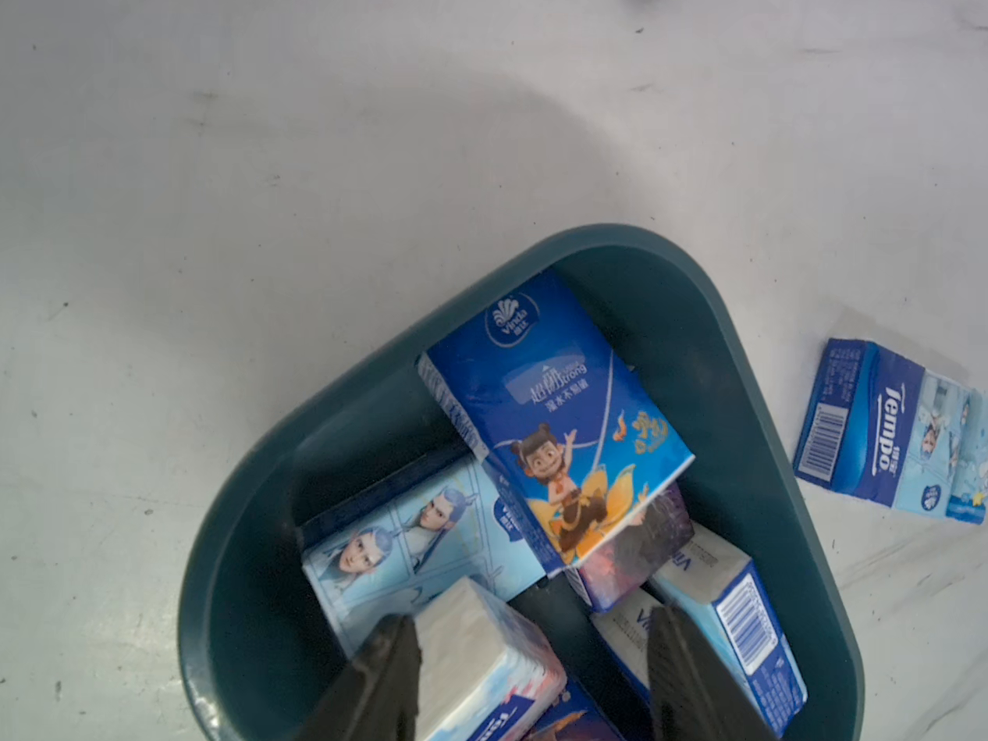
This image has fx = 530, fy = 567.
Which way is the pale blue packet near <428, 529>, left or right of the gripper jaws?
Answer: left
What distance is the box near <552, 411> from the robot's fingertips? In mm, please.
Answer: 62
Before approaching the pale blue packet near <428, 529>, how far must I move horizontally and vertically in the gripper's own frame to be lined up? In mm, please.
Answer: 28 left / 36 down
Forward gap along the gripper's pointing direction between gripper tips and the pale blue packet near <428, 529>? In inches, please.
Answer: 2.2
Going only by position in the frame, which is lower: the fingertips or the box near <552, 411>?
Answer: the fingertips
